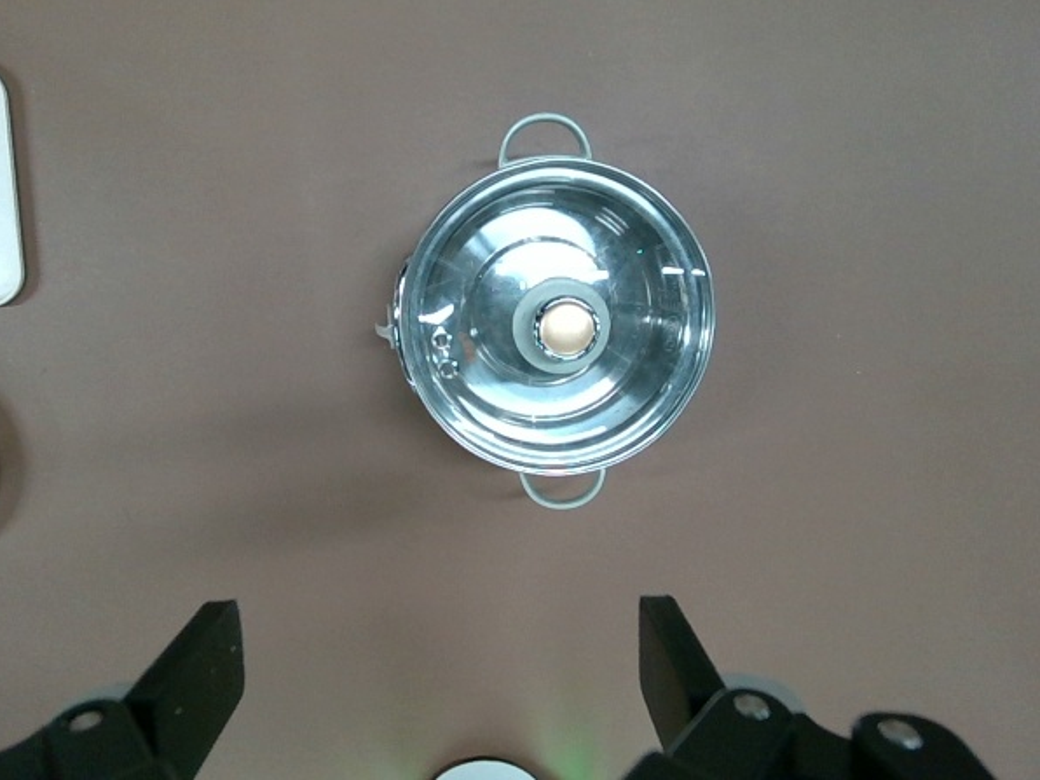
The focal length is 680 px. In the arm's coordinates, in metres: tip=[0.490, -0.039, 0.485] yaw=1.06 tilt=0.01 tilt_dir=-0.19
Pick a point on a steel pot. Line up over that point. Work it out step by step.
Steel pot: pixel (554, 332)
Going straight down, the gripper lands at: (466, 376)
Error right in the image ≈ 0.062 m
Error up in the image ≈ 0.042 m
Image right, in the arm's axes = (cos(yaw), sin(yaw)) = (cos(1.06), sin(1.06)) = (0.489, 0.872)
Image up, in the arm's axes = (-sin(yaw), cos(yaw)) = (-0.872, 0.489)
Move = error right × image right + error up × image up = 0.062 × (0.489, 0.872) + 0.042 × (-0.872, 0.489) = (-0.006, 0.075) m
Target = tip + move = (0.490, -0.039) + (-0.006, 0.075) = (0.484, 0.036) m
Length of the move = √((-0.006)² + 0.075²) = 0.075 m
Lined up to begin with (within 0.02 m)? 0.075 ≥ 0.02, so no
